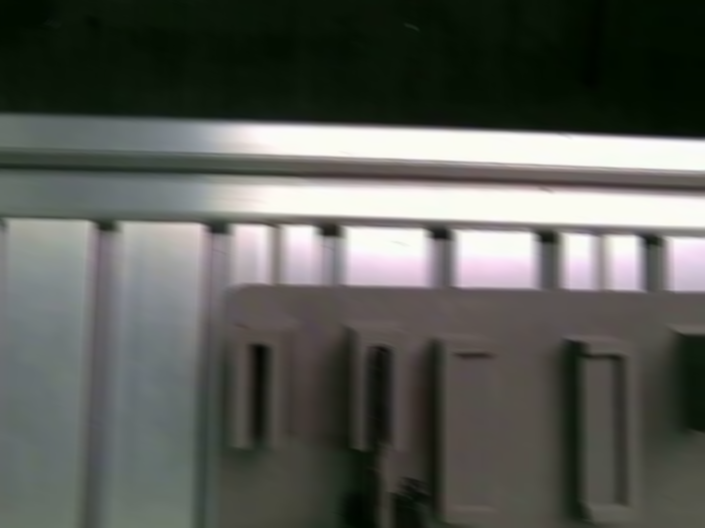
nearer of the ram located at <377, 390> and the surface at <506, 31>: The ram located at <377, 390>.
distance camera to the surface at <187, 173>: 19.0 cm.
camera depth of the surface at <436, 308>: 18.2 cm.
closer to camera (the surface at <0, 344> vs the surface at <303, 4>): The surface at <0, 344>.
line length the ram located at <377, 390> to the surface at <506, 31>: 109.2 cm.
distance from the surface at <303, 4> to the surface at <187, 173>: 98.7 cm.
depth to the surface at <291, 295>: 18.0 cm.
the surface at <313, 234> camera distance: 18.9 cm.
